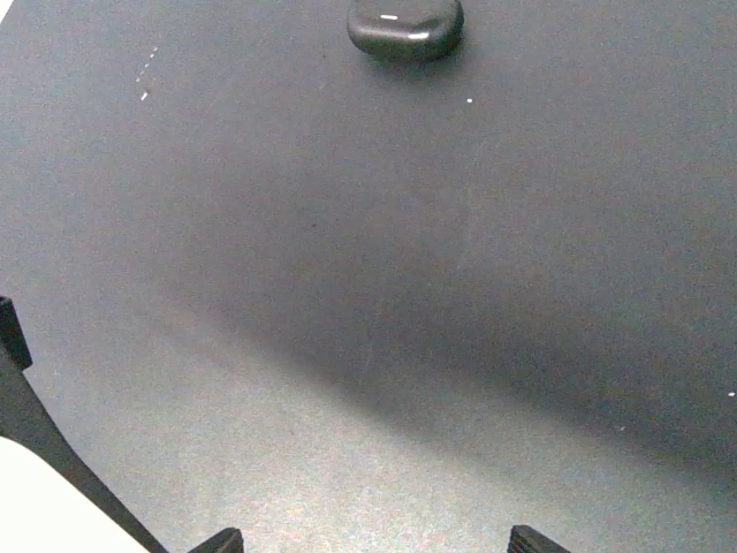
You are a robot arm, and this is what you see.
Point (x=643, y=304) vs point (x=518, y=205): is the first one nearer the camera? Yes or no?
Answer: Yes.
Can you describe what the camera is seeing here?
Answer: The camera looks at a dark grey surface with a few pale specks and a broad, soft shadow across it. A shiny, rounded black object sits at the top edge, partly cut off. Dark tips poke in along the bottom, and a black-edged white shape fills the lower left corner.
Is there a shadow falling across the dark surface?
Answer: Yes, a broad, soft shadow stretches across it.
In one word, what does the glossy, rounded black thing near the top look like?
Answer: Case
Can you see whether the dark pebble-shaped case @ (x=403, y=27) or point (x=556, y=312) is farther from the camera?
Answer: dark pebble-shaped case @ (x=403, y=27)
